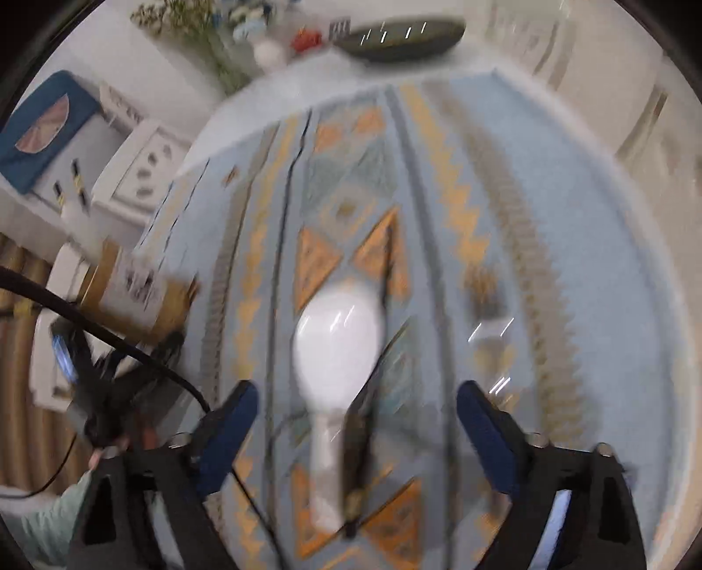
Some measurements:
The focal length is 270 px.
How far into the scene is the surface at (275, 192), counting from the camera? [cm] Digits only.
28.1
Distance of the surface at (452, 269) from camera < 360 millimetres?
Yes
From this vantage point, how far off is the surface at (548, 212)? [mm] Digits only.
164
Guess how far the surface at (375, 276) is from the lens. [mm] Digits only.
202
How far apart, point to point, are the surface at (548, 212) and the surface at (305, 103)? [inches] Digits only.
17.2
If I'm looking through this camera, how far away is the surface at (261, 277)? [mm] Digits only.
244
